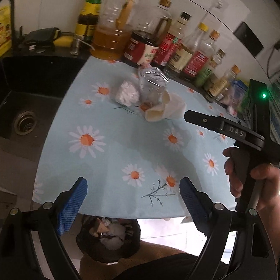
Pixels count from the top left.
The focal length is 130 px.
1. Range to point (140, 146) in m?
0.258 metres
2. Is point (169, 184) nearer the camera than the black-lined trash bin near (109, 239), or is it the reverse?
point (169, 184)
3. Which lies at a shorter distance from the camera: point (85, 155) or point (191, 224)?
point (85, 155)
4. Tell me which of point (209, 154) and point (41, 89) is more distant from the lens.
point (41, 89)
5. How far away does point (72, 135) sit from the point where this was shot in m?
0.214 metres
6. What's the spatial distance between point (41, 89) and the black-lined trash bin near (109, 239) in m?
0.698 metres
